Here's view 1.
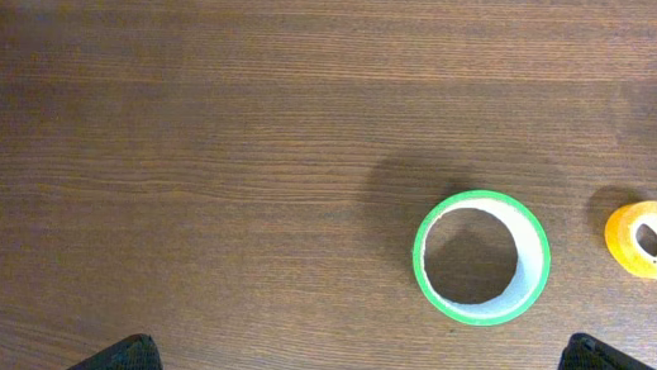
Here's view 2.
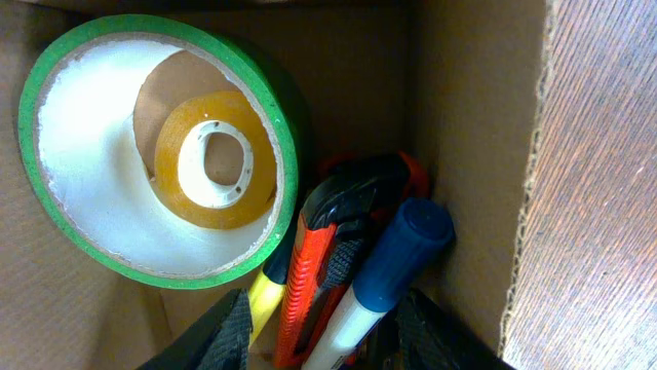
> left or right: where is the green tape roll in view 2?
left
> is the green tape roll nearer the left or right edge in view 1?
right
